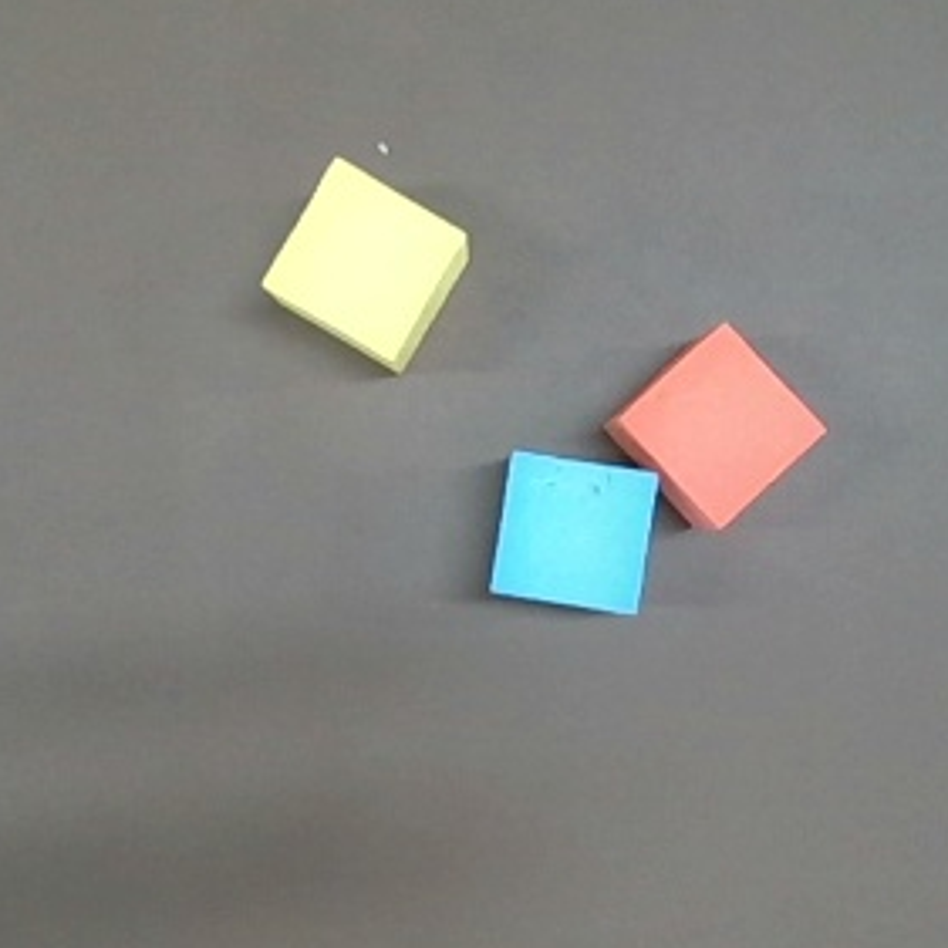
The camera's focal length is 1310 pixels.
From the camera's view, the space between the light blue block at (571, 544) and the orange cube at (723, 426) lies on which side of the orange cube at (723, 426), left or right?

Left

Would shifting the yellow cube at (369, 264) to the left, in the camera's view, reduce its clearance from the orange cube at (723, 426)?

No

If the light blue block at (571, 544) tows the yellow cube at (369, 264) behind it, which way is the pair heading in the image, left or right?

Right

